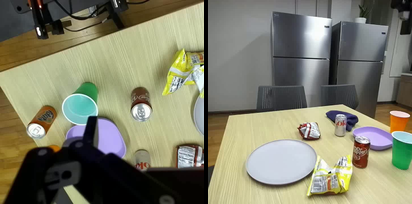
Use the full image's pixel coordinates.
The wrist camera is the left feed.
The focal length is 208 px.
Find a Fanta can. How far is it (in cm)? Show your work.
Location: (42, 122)
Edges: (31, 137), (53, 107)
Apparent size = √((53 - 31)² + (137 - 107)²) = 37 px
True size ≈ 11.4 cm
Distance = focal length × true size / apparent size = 208 × 11.4 / 37 = 64.1 cm
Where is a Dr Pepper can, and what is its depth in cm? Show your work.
Location: (140, 99)
Edges: (131, 103), (151, 103)
Apparent size = 151 - 131 = 20 px
True size ≈ 5.1 cm
Distance = focal length × true size / apparent size = 208 × 5.1 / 20 = 53.0 cm
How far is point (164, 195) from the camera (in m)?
0.073
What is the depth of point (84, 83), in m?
0.618
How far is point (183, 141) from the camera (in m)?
0.683
